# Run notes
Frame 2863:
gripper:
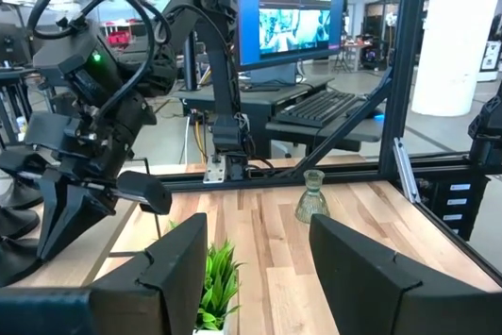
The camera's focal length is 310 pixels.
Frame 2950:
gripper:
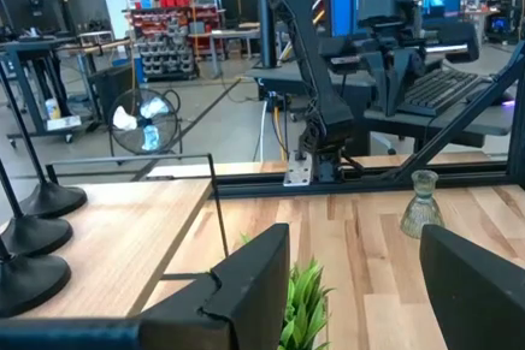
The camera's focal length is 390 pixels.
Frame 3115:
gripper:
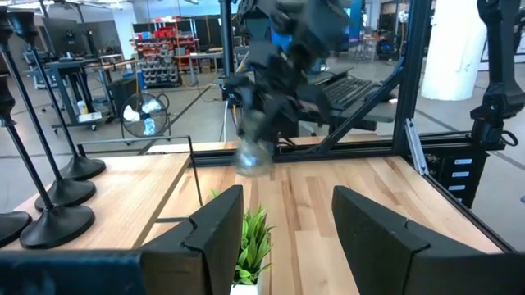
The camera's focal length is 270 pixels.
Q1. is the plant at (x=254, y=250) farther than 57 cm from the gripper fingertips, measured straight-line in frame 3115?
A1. no

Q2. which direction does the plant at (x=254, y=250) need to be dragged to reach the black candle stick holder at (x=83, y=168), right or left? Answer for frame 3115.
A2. left

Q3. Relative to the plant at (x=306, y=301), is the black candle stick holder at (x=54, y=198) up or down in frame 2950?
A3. up

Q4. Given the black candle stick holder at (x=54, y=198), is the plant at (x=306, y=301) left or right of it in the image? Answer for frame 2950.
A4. right

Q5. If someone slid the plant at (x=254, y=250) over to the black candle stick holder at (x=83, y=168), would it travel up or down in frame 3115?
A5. up

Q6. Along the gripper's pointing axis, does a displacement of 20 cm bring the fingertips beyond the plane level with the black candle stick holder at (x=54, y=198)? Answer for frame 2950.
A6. no

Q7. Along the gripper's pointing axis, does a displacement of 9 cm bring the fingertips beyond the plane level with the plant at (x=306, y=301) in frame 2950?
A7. no

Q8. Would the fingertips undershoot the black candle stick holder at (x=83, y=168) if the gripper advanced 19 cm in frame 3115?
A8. yes

